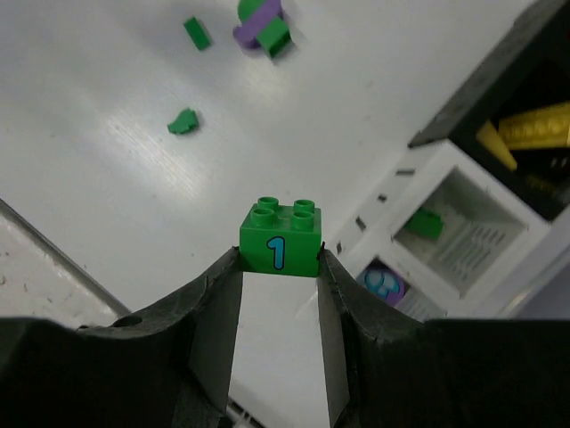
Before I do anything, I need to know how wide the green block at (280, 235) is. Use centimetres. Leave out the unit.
3.2
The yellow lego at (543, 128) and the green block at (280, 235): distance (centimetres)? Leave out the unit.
28.5
